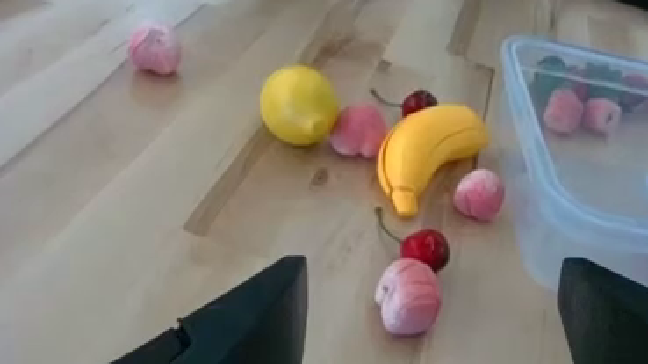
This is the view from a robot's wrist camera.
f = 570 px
The lemon: how far in front of the fingers, along the direction the hand points?

27.8 cm

Say whether the banana is less than 40 cm from the pincer tips.

yes

Which way must you shift to be aligned with the lemon: left or right?

left

